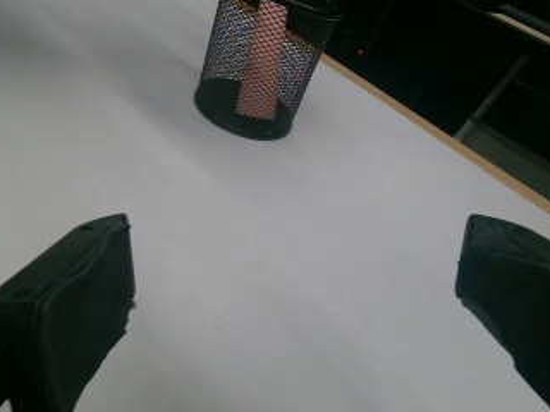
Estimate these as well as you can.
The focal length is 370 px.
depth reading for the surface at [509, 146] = 154.3 cm.
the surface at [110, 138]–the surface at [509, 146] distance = 170.0 cm.
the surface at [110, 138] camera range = 22.5 cm.
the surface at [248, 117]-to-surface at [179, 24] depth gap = 13.3 cm.
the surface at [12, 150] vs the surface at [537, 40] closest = The surface at [12, 150].
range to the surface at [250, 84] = 25.7 cm.
